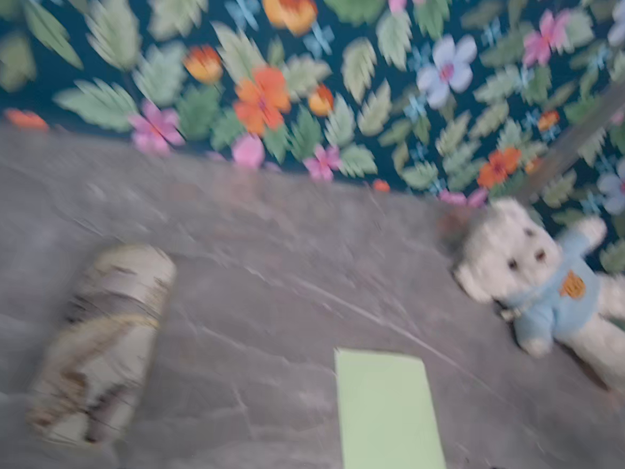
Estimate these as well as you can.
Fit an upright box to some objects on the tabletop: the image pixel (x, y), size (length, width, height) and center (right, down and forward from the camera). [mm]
1. beige cylindrical pouch: [89, 385], [141, 62, 42], [-149, 76, 260] mm

